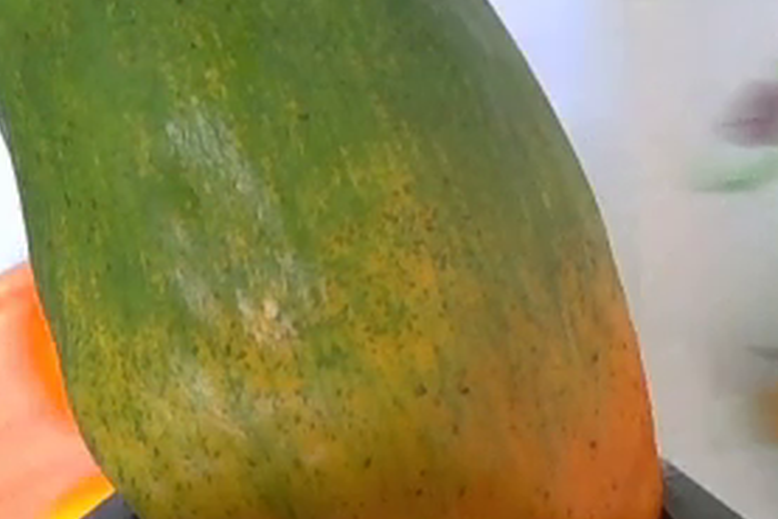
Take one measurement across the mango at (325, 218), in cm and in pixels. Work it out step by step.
True size ≈ 5.4 cm
Opposite edges: (44, 301), (572, 146)
Size in pixels = √((572 - 44)² + (301 - 146)²) = 550 px
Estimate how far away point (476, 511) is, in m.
0.10
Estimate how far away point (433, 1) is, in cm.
10.3
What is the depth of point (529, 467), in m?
0.10
